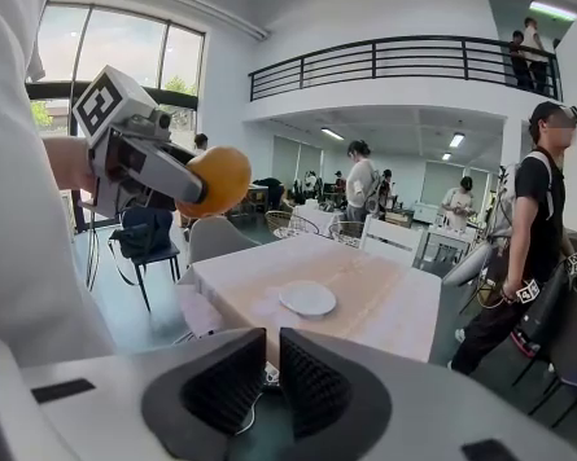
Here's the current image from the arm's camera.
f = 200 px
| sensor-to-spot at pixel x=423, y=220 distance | 18.7 feet |
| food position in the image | x=217, y=181 |
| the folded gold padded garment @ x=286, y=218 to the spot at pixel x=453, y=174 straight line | not found |
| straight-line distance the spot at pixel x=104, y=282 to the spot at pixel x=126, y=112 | 7.6 feet |
